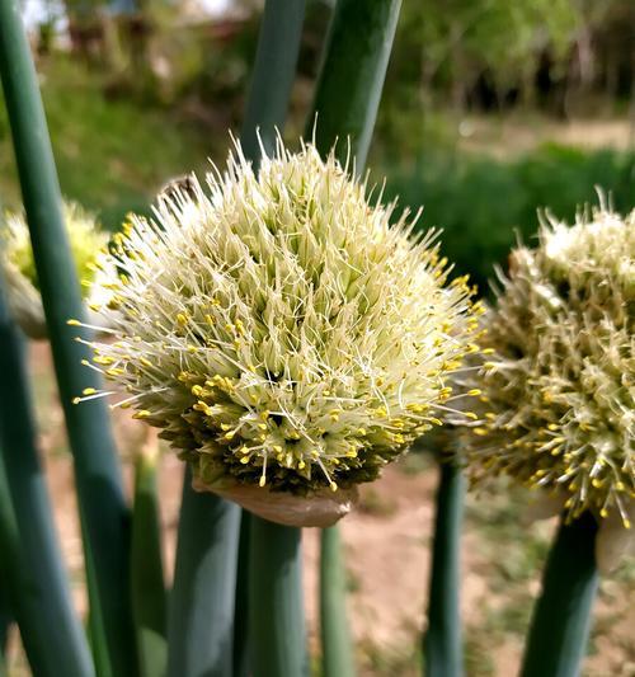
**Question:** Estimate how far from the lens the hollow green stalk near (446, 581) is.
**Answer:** about 224 mm

